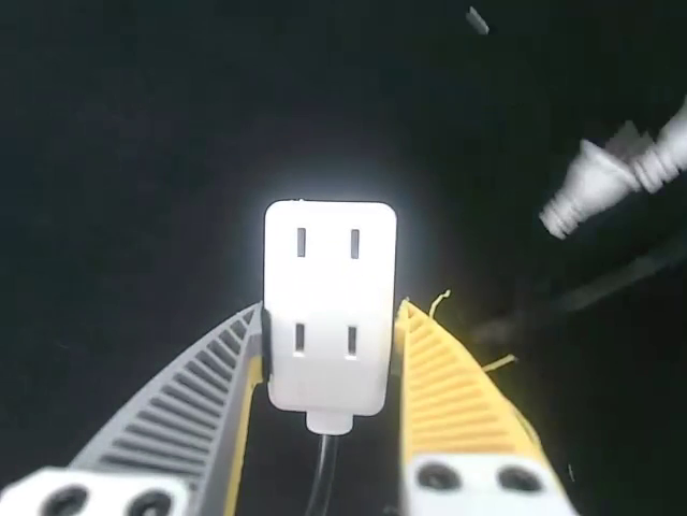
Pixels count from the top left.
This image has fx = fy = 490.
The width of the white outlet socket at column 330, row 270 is 3.3 centimetres.
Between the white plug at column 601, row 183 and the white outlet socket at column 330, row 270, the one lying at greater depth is the white plug.
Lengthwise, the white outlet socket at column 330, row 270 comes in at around 6.2 centimetres.
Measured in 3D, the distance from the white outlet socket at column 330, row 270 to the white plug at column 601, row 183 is 14.4 centimetres.
